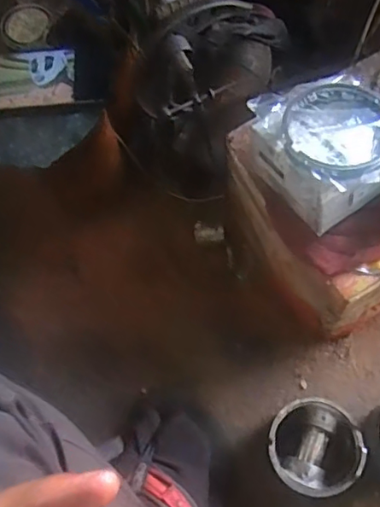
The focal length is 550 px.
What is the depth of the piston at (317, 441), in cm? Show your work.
Edge pixels: (317, 397), (317, 498)
Real span ≈ 10.8 cm
Span in the image = 498 - 397 = 101 px
Depth = focal length * real span / span in the image = 550 * 10.8 / 101 = 58.8 cm
